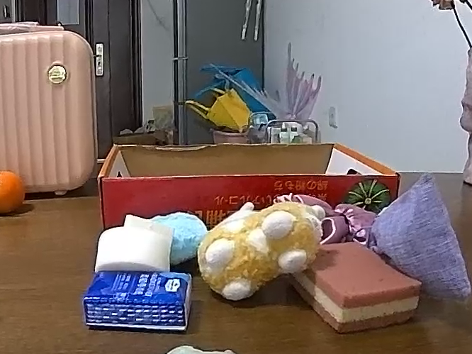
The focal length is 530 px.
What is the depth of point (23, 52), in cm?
67.8
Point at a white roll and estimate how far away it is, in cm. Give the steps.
Pixel: (132, 249)
Opposite edges: (97, 249), (170, 249)
Apparent size = 170 - 97 = 73 px
True size ≈ 5.8 cm
Depth = focal length * true size / apparent size = 530 * 5.8 / 73 = 42.1 cm
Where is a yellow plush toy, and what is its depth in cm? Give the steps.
Pixel: (250, 249)
Opposite edges: (201, 273), (318, 215)
Apparent size = sqrt((318 - 201)^2 + (273 - 215)^2) = 131 px
True size ≈ 10.1 cm
Depth = focal length * true size / apparent size = 530 * 10.1 / 131 = 40.9 cm
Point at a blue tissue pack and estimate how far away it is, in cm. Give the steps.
Pixel: (116, 301)
Opposite edges: (83, 301), (190, 301)
Apparent size = 190 - 83 = 107 px
True size ≈ 7.8 cm
Depth = focal length * true size / apparent size = 530 * 7.8 / 107 = 38.6 cm
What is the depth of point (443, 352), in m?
0.339
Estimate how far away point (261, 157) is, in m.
0.769
